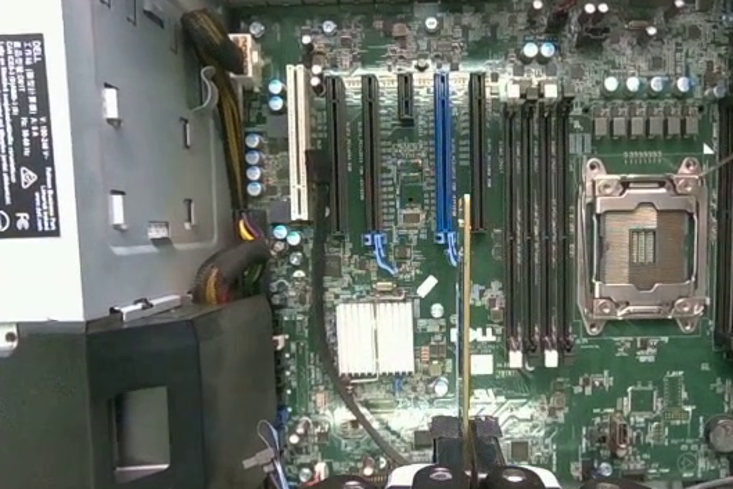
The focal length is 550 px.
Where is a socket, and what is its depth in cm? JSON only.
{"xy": [643, 244], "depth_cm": 31.7}
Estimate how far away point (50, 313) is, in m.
0.18
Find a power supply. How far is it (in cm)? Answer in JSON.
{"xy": [35, 140], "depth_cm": 17.4}
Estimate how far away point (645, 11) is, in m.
0.31
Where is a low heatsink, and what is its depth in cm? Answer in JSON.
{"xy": [374, 337], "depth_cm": 31.8}
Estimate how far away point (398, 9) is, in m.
0.31
